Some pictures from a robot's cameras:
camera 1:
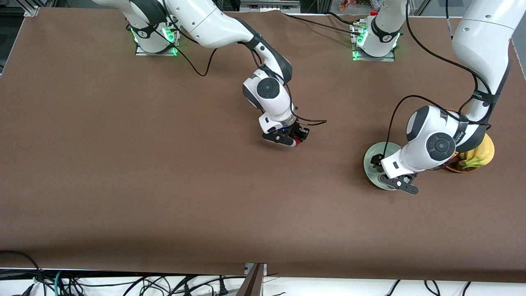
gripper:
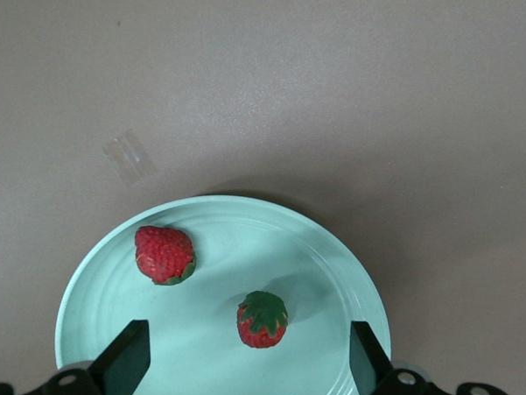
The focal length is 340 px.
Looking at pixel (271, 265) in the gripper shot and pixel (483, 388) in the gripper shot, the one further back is pixel (271, 265) in the gripper shot.
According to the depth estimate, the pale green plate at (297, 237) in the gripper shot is 20.2 cm from the camera.
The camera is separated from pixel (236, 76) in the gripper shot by 19.6 cm.
